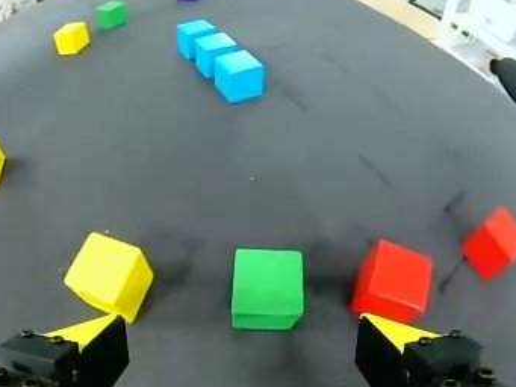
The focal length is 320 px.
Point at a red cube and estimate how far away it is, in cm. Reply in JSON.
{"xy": [494, 247], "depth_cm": 15.1}
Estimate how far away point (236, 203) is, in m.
0.190
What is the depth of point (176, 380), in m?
0.131
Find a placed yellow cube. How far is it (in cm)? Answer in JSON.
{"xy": [73, 35], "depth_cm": 29.1}
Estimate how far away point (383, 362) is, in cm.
8.0
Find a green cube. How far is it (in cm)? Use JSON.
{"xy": [268, 277], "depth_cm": 13.2}
